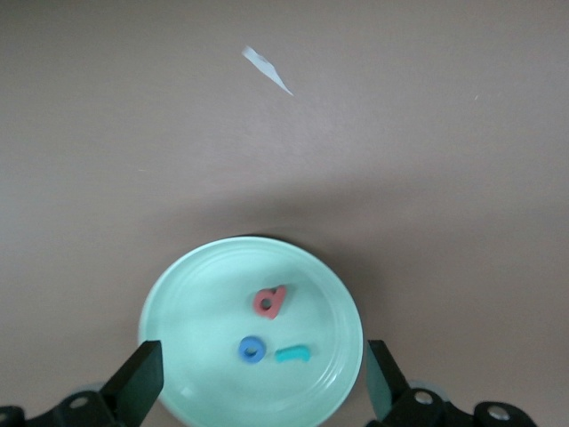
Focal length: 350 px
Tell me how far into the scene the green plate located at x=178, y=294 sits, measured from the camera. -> 12.3 in
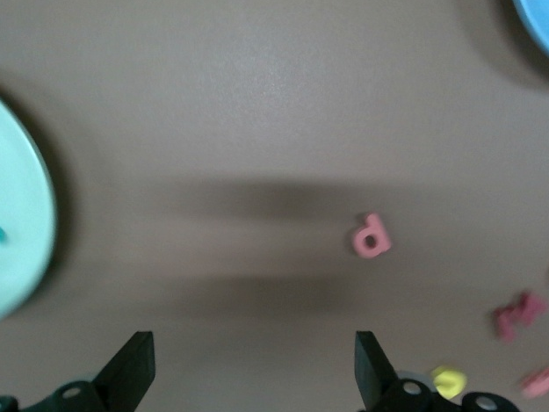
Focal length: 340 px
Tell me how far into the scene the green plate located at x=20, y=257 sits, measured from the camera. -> 10.0 in
